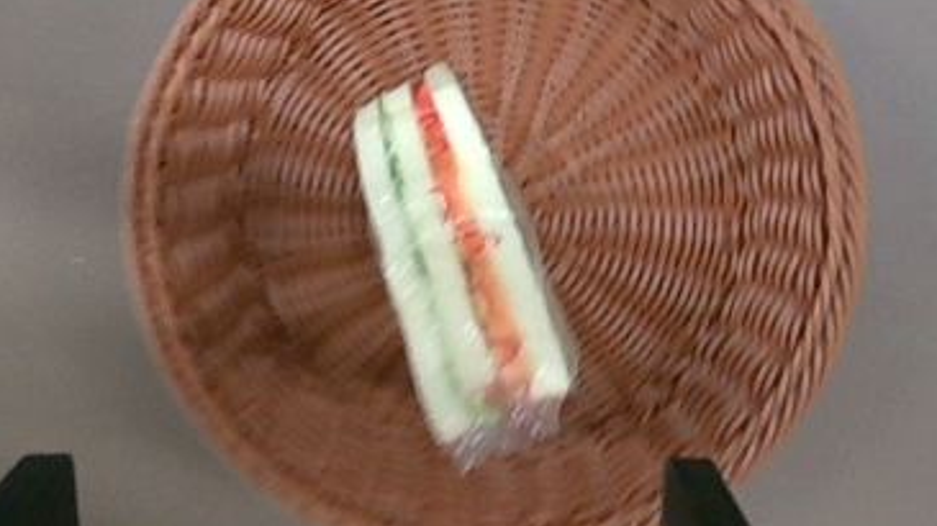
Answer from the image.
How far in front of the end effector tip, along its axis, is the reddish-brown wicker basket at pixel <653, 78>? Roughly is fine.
around 27 centimetres

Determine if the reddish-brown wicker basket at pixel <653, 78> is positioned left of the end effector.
nope

